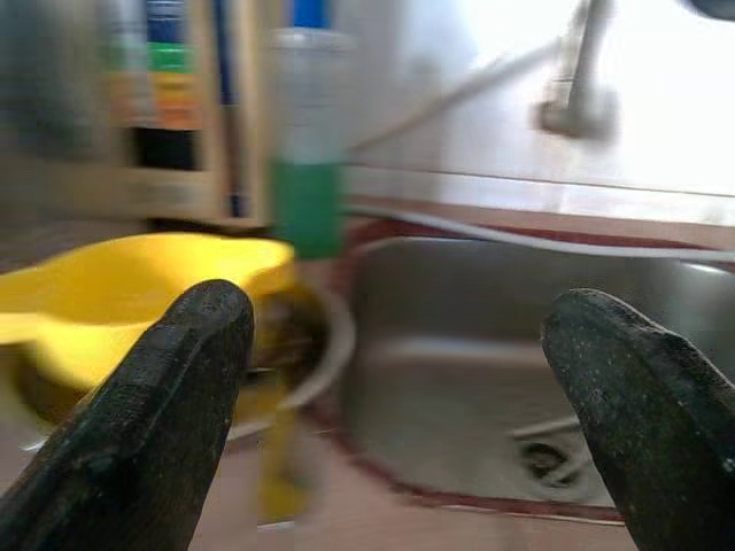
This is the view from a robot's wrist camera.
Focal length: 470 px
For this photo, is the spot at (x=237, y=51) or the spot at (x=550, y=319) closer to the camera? The spot at (x=550, y=319).
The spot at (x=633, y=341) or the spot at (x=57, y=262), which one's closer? The spot at (x=633, y=341).
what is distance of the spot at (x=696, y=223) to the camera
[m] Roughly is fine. Around 0.54 meters.
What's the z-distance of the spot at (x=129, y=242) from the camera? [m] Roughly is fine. Around 0.26 meters.
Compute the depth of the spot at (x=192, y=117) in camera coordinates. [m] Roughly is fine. Around 0.34 meters.
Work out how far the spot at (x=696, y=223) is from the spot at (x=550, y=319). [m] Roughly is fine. Around 0.56 meters.
